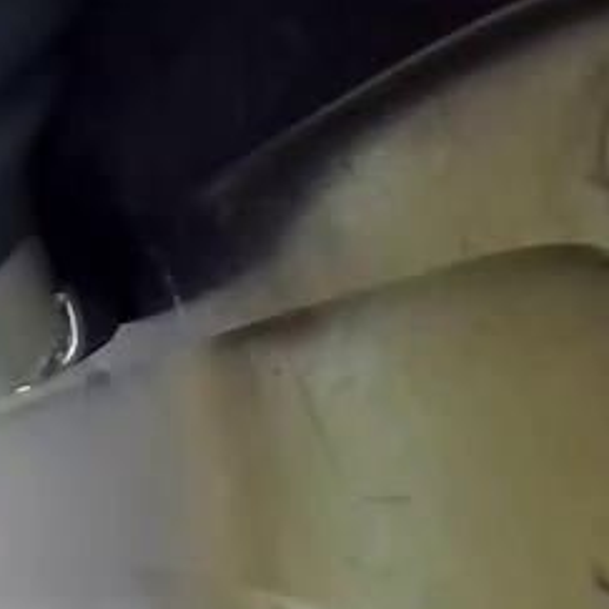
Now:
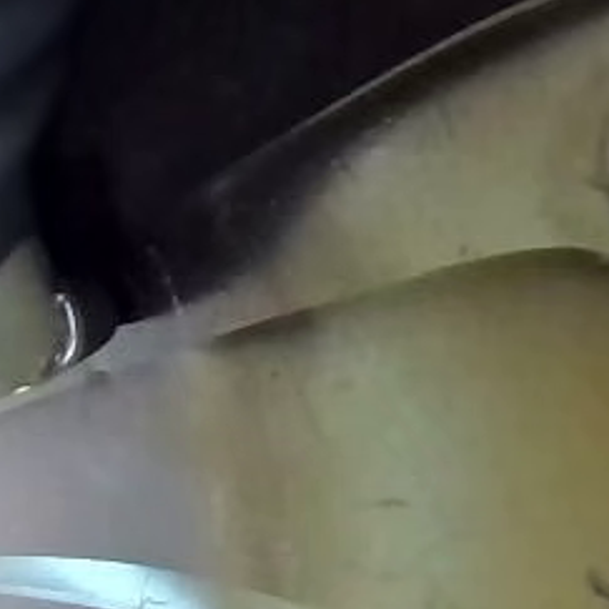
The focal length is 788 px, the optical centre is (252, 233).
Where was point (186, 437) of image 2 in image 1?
moved
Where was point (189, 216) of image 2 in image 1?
on the gripper
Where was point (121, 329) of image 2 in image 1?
on the gripper
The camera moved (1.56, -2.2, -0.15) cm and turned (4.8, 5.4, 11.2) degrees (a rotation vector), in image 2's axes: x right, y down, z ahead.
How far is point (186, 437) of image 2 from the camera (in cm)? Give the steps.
In image 1: it moved, so can't triangulate
Depth by eye ≈ 10.0 cm
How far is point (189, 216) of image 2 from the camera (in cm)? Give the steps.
In image 1: it moves with the camera, so can't triangulate
Depth by eye ≈ 9.2 cm
